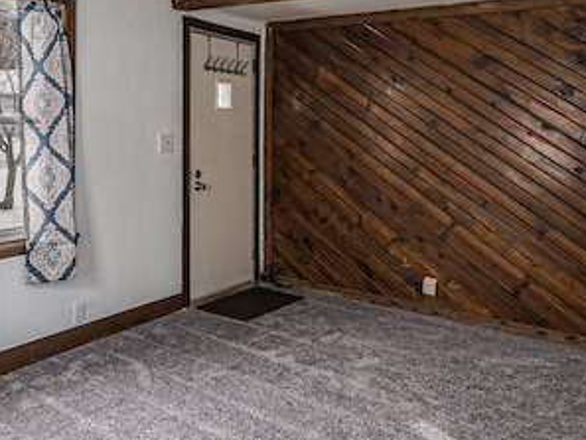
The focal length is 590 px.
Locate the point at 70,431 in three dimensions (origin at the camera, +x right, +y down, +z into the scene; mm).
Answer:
(-1051, 975, 2812)

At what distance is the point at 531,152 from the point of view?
14.2 ft

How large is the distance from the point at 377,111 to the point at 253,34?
1.36m

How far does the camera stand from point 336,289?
5308mm

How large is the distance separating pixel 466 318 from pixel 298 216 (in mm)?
1646

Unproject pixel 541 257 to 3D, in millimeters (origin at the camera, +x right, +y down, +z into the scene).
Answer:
(1752, 243, 4396)

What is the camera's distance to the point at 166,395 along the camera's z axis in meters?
3.23

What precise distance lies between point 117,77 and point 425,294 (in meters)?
2.91

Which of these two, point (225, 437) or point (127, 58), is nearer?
point (225, 437)

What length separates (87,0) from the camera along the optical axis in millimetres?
3606

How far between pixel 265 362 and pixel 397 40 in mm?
2724

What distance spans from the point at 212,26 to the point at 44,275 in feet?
8.02

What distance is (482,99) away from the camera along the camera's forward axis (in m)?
4.44

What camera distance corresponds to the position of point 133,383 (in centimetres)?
335

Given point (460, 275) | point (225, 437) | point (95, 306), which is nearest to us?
point (225, 437)

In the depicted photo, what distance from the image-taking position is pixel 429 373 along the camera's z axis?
3.68 m

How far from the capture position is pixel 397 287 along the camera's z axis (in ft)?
16.4

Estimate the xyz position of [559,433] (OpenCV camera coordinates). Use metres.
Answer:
(1.24, 0.98, 3.03)

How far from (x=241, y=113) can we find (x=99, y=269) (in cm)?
201

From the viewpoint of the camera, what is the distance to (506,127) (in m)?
4.39

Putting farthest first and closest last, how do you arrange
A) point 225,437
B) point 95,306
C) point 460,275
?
point 460,275 > point 95,306 > point 225,437

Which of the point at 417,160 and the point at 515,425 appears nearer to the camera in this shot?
the point at 515,425

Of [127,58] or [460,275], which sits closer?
[127,58]
